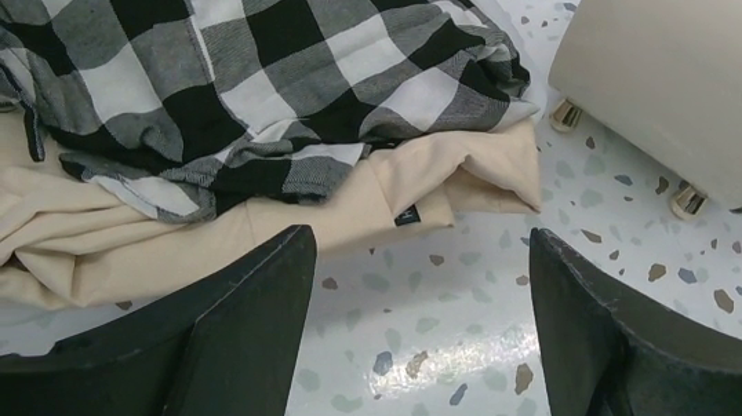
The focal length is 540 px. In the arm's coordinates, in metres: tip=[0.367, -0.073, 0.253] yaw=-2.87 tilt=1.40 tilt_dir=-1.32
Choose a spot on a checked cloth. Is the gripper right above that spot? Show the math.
Checked cloth: at (250, 22)
Going straight down, the gripper lands at: (383, 381)
Gap right in the picture ≈ -0.099 m
Gap up in the picture ≈ 0.182 m
Picture right, in the arm's axes = (cos(yaw), sin(yaw)) = (cos(-2.87), sin(-2.87)) = (-0.963, -0.268)
Picture up, in the arm's axes = (-sin(yaw), cos(yaw)) = (0.268, -0.963)
Move = gap right * picture right + gap up * picture up = -0.099 * (-0.963, -0.268) + 0.182 * (0.268, -0.963) = (0.144, -0.149) m
New position = tip + move = (0.367, -0.073) + (0.144, -0.149) = (0.511, -0.222) m
Distance to move = sqrt(0.144^2 + (-0.149)^2) = 0.207 m
Lined up (within 0.02 m)? 0.207 >= 0.02, so no
